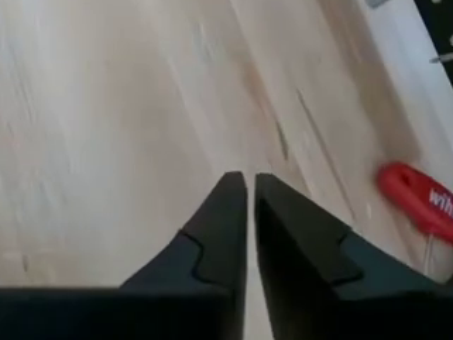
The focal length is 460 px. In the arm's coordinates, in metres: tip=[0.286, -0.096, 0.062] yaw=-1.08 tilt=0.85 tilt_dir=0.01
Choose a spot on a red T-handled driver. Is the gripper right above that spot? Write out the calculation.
Red T-handled driver: pixel (439, 213)
Going straight down, the gripper lands at: (151, 227)
Gap right in the picture ≈ 0.151 m
Gap up in the picture ≈ 0.015 m
Picture right, in the arm's axes = (cos(yaw), sin(yaw)) = (cos(-1.08), sin(-1.08)) = (0.471, -0.882)
Picture up, in the arm's axes = (-sin(yaw), cos(yaw)) = (0.882, 0.471)
Move = gap right × picture right + gap up × picture up = 0.151 × (0.471, -0.882) + 0.015 × (0.882, 0.471) = (0.084, -0.126) m
Goal = tip + move = (0.286, -0.096) + (0.084, -0.126) = (0.370, -0.222) m
Length of the move = √(0.084² + (-0.126)²) = 0.151 m
Lined up (within 0.02 m)? 0.151 ≥ 0.02, so no
